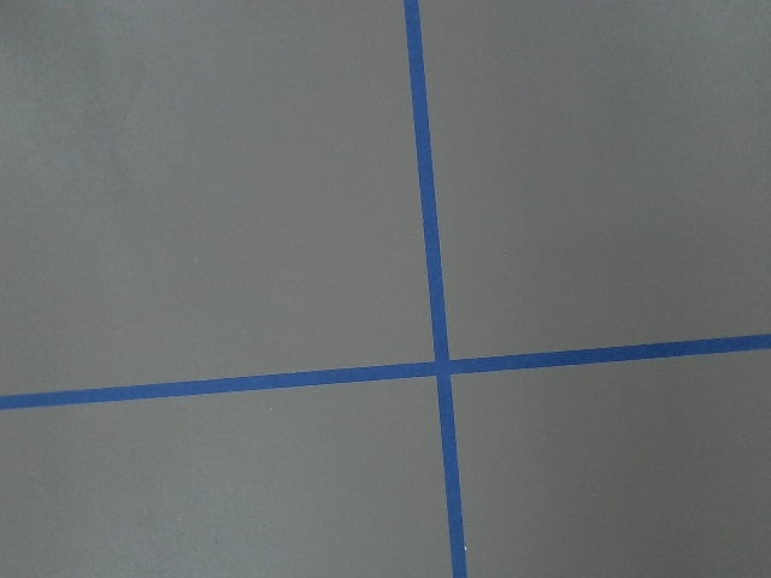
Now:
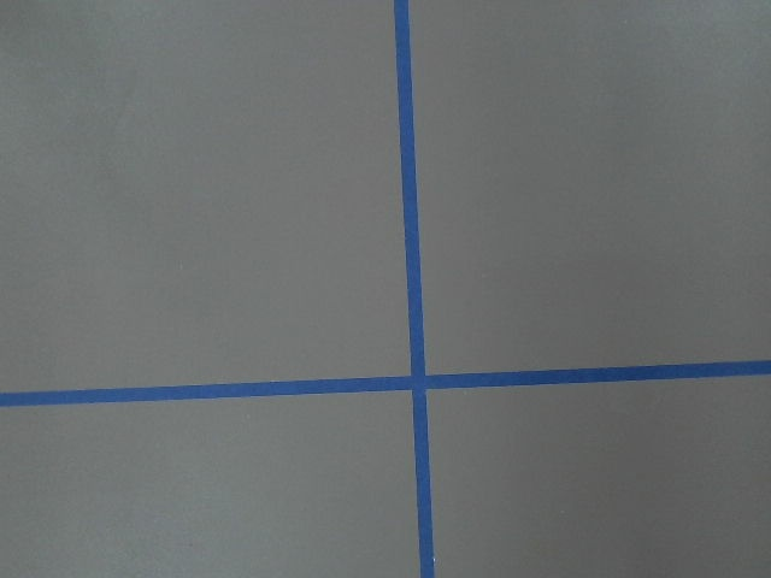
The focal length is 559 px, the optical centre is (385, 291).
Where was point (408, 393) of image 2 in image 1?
[433, 379]
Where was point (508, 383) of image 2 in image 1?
[535, 365]
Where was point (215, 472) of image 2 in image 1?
[238, 467]
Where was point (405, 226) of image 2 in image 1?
[422, 209]
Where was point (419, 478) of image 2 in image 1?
[447, 466]
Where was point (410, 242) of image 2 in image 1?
[428, 224]
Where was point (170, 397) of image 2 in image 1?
[190, 393]
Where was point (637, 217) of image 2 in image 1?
[662, 189]
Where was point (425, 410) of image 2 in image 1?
[451, 395]
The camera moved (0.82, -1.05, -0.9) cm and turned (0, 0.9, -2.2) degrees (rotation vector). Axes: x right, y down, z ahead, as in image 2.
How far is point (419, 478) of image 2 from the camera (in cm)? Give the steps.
In image 1: (447, 466)
Lens distortion: small
Without the rotation = (447, 466) rotated by (0, -0.9, 2.2) degrees = (431, 468)
Shift in x = 431 - 419 = 12 px
Pixels from centre = 431 - 385 = 46 px
Depth = (focal length · move right - pixels from centre · move ahead) / shift = (559 · 0.82 - 46 · (-0.9)) / 12 = (458.38 - (-41.4)) / 12 = 499.78 / 12 = 41.6 cm
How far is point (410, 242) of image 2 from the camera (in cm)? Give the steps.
In image 1: (428, 224)
Lens distortion: small
Without the rotation = (428, 224) rotated by (0, -0.9, 2.2) degrees = (422, 226)
Shift in y = 226 - 242 = -16 px
Pixels from centre = 226 - 291 = -65 px
Depth = (focal length · move down - pixels from centre · move ahead) / shift = (559 · (-1.05) - (-65) · (-0.9)) / (-16) = (-586.95 - 58.5) / (-16) = -645.45 / (-16) = 40.3 cm
